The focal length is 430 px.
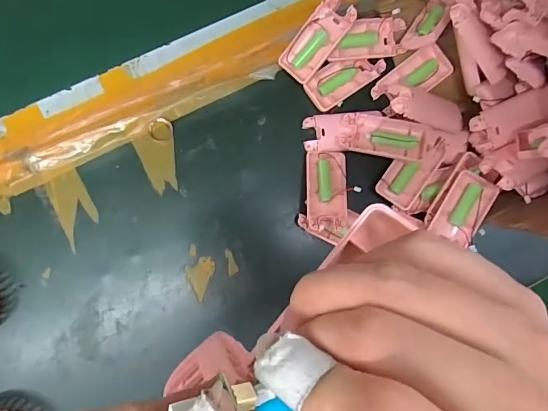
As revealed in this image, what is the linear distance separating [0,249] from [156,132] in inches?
8.41

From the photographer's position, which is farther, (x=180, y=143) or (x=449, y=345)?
(x=180, y=143)

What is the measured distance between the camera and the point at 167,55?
467mm

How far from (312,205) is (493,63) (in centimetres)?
24.0

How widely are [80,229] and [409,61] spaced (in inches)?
16.72

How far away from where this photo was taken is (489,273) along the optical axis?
0.130 metres

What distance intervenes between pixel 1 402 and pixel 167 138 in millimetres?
346

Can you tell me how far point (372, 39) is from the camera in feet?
1.618

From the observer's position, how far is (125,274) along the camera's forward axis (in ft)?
1.557

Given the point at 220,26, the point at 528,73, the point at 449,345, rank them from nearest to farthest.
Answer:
the point at 449,345
the point at 528,73
the point at 220,26

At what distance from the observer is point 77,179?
47.6 centimetres

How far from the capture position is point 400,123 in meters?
0.482

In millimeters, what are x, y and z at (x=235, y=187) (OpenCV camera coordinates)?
(-45, -21, 497)

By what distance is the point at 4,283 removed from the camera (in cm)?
46.3

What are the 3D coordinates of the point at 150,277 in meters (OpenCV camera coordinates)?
(-0.139, 0.081, 0.480)

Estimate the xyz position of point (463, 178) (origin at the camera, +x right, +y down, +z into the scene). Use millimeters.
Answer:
(203, -29, 461)

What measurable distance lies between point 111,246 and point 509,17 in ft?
1.528

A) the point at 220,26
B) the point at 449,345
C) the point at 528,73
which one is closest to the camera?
the point at 449,345

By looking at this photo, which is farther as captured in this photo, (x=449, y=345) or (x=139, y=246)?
(x=139, y=246)

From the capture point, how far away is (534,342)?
0.116 meters

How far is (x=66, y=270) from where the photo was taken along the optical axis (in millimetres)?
471

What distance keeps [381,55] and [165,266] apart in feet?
1.140

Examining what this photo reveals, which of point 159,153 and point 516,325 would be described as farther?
point 159,153
